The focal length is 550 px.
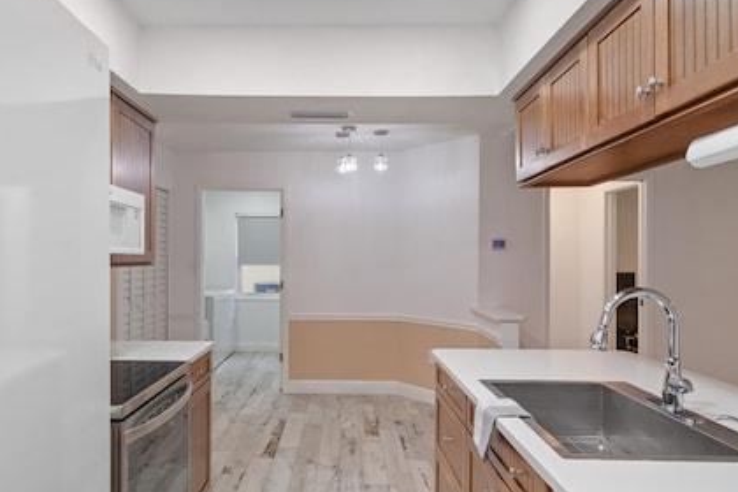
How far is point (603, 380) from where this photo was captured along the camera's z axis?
2110 millimetres

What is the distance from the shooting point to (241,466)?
3500 mm

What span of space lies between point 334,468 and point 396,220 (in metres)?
2.74

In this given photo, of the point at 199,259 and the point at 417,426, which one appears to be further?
the point at 199,259

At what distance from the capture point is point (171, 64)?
286 cm

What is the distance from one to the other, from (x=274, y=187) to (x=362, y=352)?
1922mm

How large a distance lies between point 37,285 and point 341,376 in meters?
4.87

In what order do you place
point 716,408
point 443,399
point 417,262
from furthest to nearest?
point 417,262
point 443,399
point 716,408

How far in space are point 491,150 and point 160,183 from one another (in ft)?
10.2

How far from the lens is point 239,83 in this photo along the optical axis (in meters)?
2.89

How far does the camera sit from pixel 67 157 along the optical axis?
96 cm

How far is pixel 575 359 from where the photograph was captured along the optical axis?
2.52 meters

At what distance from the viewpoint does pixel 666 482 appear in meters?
1.19

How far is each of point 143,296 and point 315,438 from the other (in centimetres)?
204

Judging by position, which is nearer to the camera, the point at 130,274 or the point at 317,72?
the point at 317,72

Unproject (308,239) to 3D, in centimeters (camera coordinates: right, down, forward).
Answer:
(-63, -6, 560)

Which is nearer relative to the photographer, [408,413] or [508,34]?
[508,34]

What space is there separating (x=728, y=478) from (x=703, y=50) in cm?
99

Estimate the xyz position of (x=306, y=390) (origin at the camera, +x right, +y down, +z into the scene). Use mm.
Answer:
(-645, 1484, 5501)

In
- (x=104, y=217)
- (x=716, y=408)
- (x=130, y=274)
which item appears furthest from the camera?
(x=130, y=274)

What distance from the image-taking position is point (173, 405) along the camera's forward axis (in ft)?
6.97

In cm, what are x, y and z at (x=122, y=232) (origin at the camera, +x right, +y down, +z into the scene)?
(-98, -5, 211)

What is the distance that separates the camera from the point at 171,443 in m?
2.14
